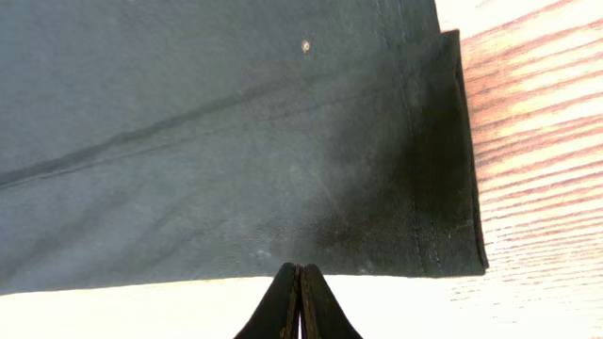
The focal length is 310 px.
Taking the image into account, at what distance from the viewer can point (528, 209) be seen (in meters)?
0.119

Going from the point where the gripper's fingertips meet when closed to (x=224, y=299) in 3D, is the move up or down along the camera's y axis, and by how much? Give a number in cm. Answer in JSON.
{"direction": "down", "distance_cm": 4.4}

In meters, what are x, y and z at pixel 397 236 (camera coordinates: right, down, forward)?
(0.044, 0.031, 0.137)

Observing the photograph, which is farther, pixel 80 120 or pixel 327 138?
pixel 80 120

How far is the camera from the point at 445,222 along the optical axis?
0.129 m

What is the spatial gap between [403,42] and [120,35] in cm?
13.0

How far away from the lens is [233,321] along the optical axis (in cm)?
18.6

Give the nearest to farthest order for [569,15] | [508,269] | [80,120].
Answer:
1. [569,15]
2. [508,269]
3. [80,120]

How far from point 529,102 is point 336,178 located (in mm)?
76

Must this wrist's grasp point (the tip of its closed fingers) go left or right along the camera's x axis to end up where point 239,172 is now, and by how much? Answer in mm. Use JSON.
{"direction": "left", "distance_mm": 29}

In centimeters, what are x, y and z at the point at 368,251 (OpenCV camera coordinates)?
(3.3, 3.9, 14.4)

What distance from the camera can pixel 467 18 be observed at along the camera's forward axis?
10.4 cm

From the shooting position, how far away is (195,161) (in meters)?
0.156

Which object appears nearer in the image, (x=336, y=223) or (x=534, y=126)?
(x=534, y=126)

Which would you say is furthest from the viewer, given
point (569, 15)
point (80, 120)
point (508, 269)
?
point (80, 120)

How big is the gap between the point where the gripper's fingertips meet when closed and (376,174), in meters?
0.059

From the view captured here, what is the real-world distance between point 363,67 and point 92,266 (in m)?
0.217

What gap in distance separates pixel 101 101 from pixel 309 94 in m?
0.114

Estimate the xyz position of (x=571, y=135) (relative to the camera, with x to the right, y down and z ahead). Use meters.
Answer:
(0.096, -0.012, 0.107)

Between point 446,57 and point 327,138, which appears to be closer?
point 446,57

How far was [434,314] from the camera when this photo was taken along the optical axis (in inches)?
5.71

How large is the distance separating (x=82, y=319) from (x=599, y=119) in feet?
1.079

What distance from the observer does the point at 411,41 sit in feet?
0.365

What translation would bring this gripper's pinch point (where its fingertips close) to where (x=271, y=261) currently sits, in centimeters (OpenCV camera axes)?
(-1.4, 1.5, 6.7)

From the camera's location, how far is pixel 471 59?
0.354 feet

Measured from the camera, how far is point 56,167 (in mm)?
187

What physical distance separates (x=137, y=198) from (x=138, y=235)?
26 mm
